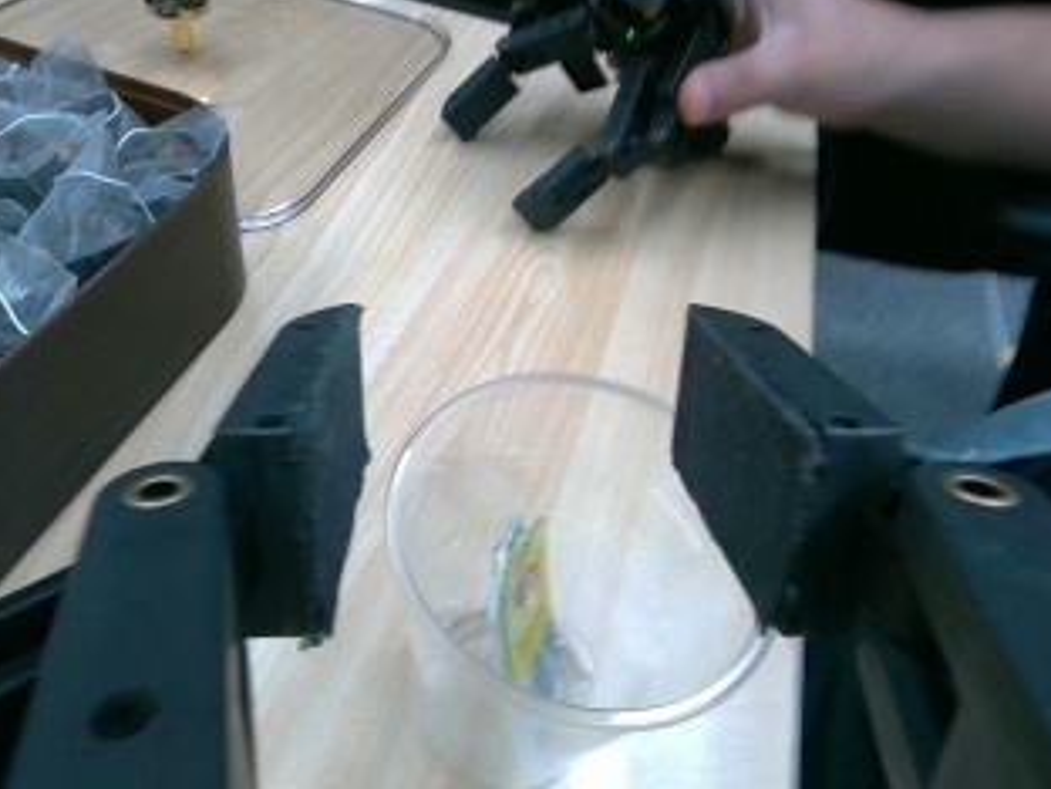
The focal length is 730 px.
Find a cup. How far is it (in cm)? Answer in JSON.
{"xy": [544, 450], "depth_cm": 16.8}
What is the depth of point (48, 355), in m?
0.192
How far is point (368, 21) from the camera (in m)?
0.465
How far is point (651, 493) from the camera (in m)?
0.164
